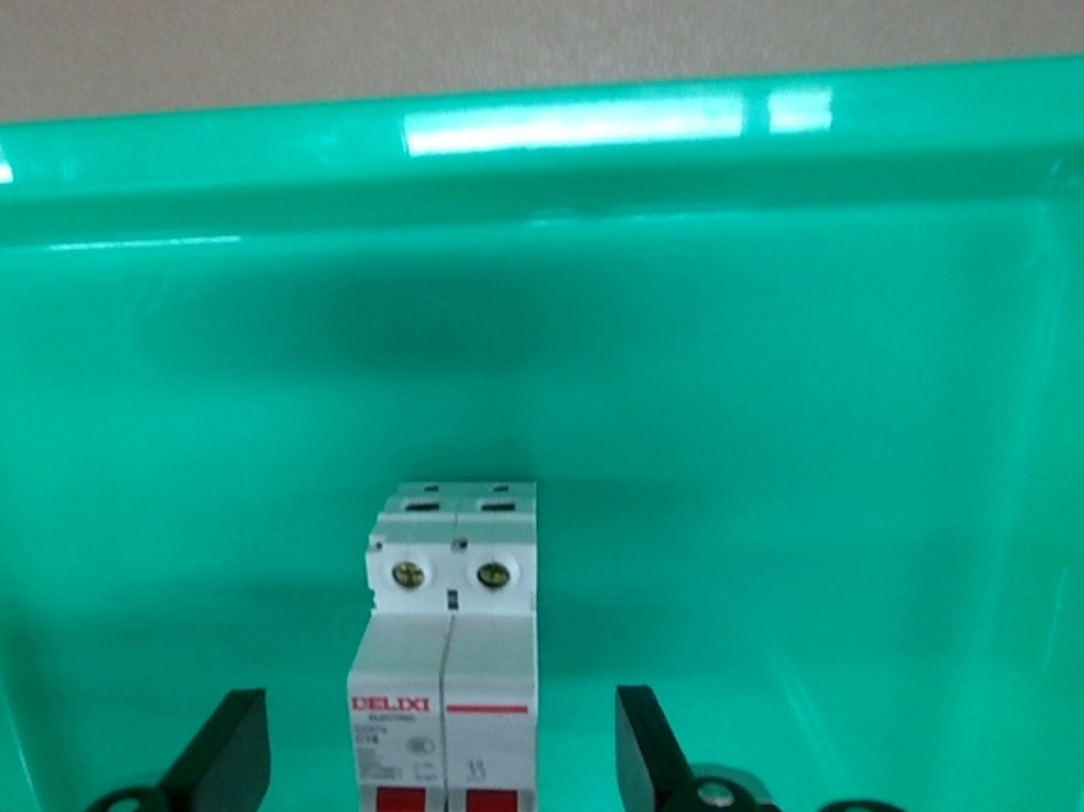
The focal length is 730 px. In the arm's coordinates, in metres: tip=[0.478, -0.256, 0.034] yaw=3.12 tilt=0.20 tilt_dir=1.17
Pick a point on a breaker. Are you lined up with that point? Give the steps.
Breaker: at (447, 717)
Spot straight below the gripper: (440, 711)
Offset right in the picture: about 0.005 m
Offset up in the picture: about 0.016 m
Picture right, in the arm's axes = (cos(yaw), sin(yaw)) = (cos(3.12), sin(3.12)) = (-1.000, 0.022)
Picture up, in the arm's axes = (-sin(yaw), cos(yaw)) = (-0.022, -1.000)
Move = offset right * picture right + offset up * picture up = 0.005 * (-1.000, 0.022) + 0.016 * (-0.022, -1.000) = (-0.005, -0.016) m
New position = tip + move = (0.478, -0.256) + (-0.005, -0.016) = (0.473, -0.272) m
Length of the move = sqrt((-0.005)^2 + (-0.016)^2) = 0.017 m
Lined up (within 0.02 m)? 0.017 < 0.02, so yes
